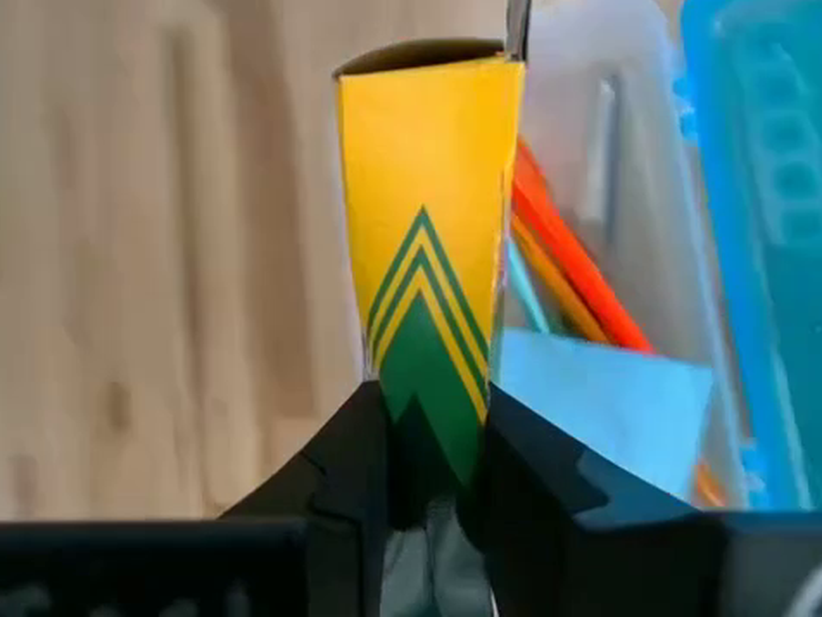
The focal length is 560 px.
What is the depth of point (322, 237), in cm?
28.3
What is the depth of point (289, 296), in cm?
29.4
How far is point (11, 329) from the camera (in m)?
0.39
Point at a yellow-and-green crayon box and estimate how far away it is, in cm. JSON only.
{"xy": [429, 90], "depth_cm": 6.7}
